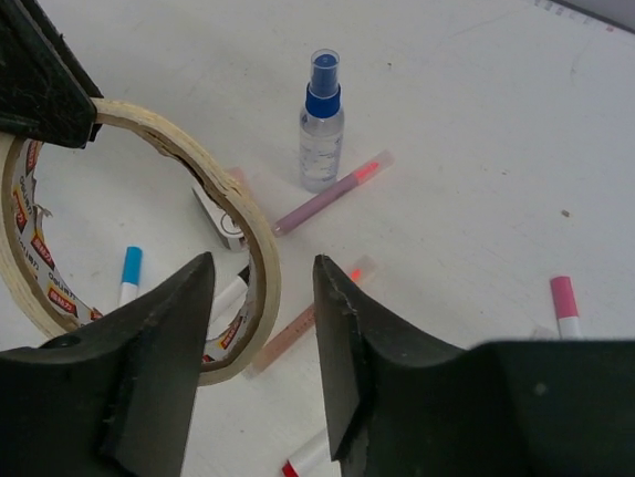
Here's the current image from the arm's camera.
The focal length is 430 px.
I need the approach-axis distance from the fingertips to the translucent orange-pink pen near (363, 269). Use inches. 3.8
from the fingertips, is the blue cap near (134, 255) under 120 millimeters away no
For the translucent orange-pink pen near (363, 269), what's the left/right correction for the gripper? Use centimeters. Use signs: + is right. 6.8
